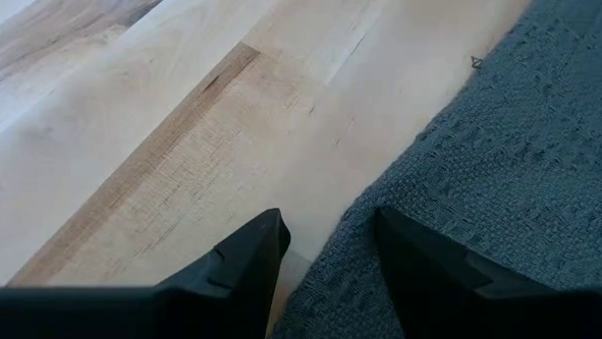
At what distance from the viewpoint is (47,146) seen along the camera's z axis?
11.0 centimetres

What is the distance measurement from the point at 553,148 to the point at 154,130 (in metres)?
0.150

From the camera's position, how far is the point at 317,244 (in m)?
0.108

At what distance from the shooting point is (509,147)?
4.92 inches

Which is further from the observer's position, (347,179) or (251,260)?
(347,179)

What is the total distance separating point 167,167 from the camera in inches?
4.36

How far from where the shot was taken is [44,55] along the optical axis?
0.398ft

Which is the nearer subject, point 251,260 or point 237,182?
point 251,260

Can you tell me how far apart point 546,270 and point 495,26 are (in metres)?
0.102

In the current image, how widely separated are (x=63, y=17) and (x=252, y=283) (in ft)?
0.433

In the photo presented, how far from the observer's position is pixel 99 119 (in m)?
0.114

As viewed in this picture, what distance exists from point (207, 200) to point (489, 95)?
0.115 metres

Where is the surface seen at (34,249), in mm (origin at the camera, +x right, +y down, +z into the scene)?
(-82, 25, 100)

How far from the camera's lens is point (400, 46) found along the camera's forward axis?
13.4 cm

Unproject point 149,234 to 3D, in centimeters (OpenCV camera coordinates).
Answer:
(-4.8, 2.1, 10.4)

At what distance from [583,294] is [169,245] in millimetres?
99

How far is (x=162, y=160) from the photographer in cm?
11.1

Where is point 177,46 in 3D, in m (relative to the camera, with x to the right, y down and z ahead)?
(-0.048, -0.048, 0.126)

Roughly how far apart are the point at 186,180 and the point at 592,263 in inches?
5.63

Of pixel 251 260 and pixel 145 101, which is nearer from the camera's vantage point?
pixel 251 260

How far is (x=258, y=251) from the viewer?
7.4 cm
